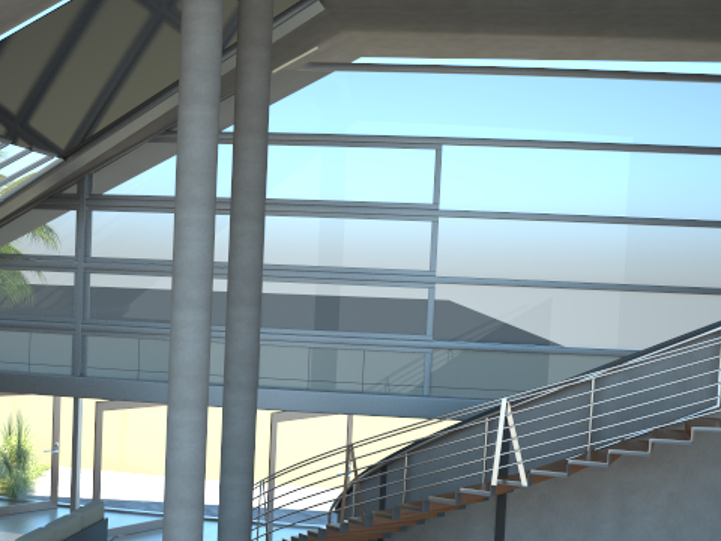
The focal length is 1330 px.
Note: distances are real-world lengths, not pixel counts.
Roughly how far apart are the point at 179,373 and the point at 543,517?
3.97m

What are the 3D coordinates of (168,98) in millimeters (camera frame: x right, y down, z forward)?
(-2401, -2145, 16772)

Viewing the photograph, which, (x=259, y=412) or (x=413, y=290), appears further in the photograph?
(x=259, y=412)

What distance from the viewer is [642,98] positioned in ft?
60.2

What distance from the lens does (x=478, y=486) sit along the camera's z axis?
12592 millimetres

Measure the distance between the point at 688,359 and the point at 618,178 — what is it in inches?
229

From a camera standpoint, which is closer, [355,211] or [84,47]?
[84,47]

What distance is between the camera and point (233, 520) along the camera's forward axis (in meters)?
14.3

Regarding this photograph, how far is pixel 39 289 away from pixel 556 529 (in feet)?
29.8

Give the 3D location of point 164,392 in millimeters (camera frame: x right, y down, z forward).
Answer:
(-2722, 1696, 18315)

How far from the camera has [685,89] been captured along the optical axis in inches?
723

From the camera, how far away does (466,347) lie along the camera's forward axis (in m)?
18.2

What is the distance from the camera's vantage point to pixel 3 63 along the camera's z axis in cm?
1292

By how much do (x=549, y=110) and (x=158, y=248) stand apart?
5658mm

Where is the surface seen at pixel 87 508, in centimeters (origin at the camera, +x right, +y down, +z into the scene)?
(-328, 286, 1569)

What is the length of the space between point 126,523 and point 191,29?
9062 mm

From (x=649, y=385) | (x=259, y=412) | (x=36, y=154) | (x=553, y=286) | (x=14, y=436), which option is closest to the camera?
(x=649, y=385)

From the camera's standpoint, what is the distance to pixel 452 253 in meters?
18.2

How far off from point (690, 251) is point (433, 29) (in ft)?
14.9

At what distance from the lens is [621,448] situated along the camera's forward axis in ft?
39.2

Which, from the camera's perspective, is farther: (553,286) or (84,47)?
(553,286)

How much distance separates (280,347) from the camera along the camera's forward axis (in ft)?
60.3

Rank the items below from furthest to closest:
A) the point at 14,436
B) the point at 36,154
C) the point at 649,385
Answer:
the point at 14,436, the point at 36,154, the point at 649,385
